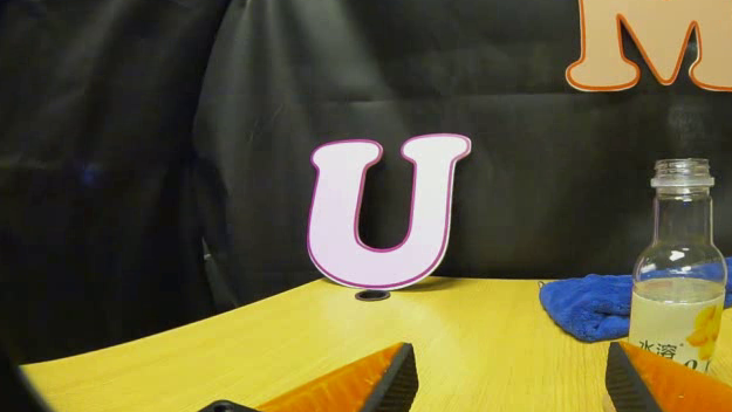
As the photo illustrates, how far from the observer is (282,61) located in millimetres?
728

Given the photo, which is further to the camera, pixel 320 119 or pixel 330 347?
pixel 320 119

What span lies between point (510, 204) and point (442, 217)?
0.348ft

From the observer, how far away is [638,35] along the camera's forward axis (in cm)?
38.9

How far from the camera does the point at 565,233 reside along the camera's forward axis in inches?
19.42

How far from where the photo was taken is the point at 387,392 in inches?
4.20

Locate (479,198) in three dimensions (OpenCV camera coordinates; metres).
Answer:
(0.173, -0.013, 0.553)

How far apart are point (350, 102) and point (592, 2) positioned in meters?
0.45

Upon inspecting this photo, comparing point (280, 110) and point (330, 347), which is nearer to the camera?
point (330, 347)

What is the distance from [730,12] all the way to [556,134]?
15.55 inches

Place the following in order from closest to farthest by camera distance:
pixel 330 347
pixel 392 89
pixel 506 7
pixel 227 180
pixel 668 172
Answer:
pixel 668 172 < pixel 330 347 < pixel 506 7 < pixel 392 89 < pixel 227 180

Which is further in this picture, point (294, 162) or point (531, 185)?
point (294, 162)

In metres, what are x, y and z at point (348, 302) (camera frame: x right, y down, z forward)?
(-0.032, 0.153, 0.523)

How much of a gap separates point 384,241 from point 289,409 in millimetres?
543

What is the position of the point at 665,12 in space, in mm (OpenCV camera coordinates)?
(418, -346, 357)

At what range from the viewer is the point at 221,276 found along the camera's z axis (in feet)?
2.90

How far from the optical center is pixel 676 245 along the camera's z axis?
14.2 centimetres

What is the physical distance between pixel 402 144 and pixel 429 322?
12.90 inches

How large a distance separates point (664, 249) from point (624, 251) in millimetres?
377

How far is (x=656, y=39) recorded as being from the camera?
0.37m

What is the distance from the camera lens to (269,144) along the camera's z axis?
29.49 inches

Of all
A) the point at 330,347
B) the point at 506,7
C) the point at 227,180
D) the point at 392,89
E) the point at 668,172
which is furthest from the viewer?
the point at 227,180

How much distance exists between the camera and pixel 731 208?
1.160ft
